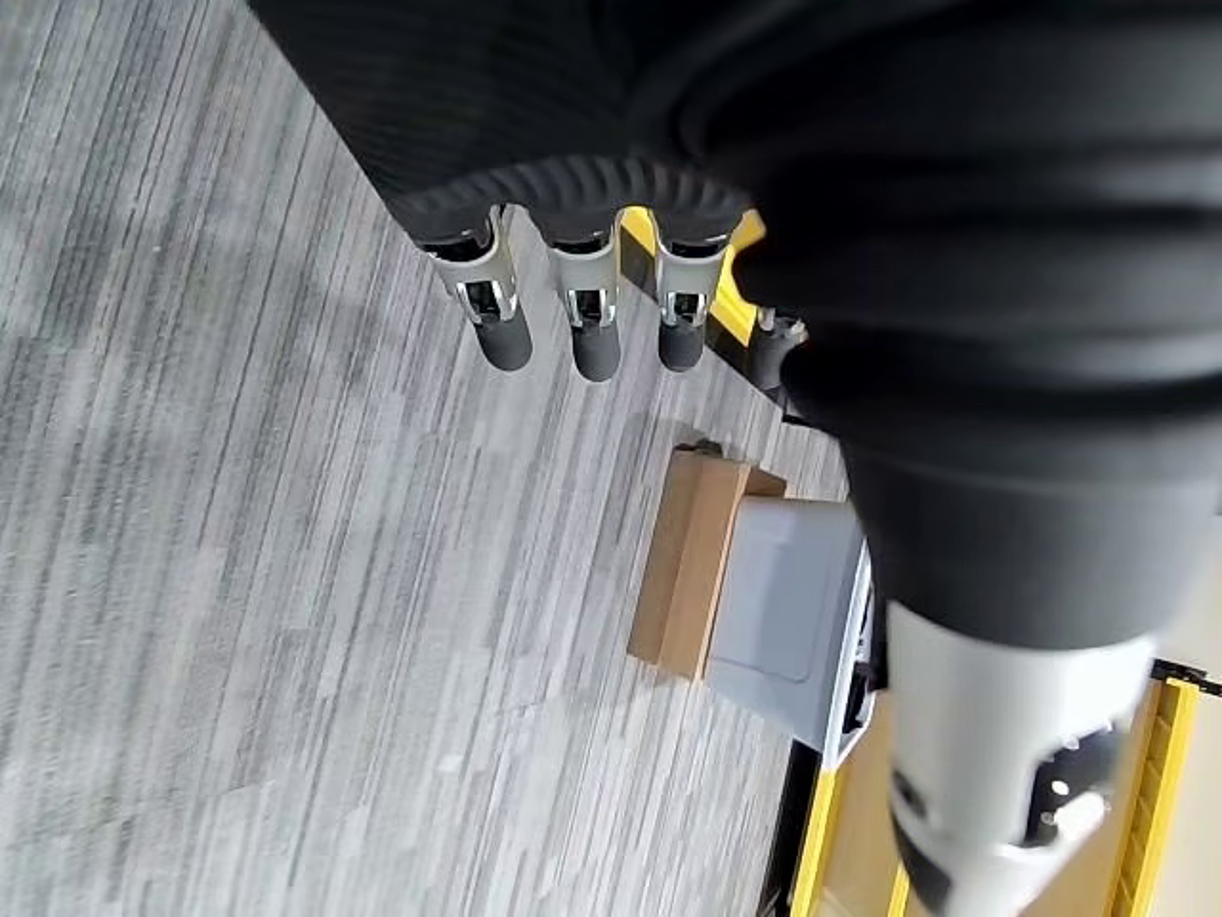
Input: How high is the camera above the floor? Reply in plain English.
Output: The lens's height over the floor is 62.2 cm.
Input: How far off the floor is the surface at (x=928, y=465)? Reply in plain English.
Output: Measured up from the floor, the surface at (x=928, y=465) is at 61.2 cm.
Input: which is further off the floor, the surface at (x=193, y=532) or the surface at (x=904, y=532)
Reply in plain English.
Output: Of the surface at (x=193, y=532) and the surface at (x=904, y=532), the surface at (x=904, y=532) is higher.
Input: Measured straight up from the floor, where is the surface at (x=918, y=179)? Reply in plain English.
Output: The surface at (x=918, y=179) is 60.8 cm above the floor.
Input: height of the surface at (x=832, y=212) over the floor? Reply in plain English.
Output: The surface at (x=832, y=212) is 60.0 cm above the floor.
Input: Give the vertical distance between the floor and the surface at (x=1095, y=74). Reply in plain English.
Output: The surface at (x=1095, y=74) is 61.9 cm above the floor.
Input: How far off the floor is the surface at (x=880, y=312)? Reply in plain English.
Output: Measured up from the floor, the surface at (x=880, y=312) is at 60.6 cm.
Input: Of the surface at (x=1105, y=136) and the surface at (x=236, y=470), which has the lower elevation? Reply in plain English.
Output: The one that's lower is the surface at (x=236, y=470).
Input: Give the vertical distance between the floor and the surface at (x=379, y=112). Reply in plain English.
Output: Relative to the floor, the height of the surface at (x=379, y=112) is 54.4 cm.
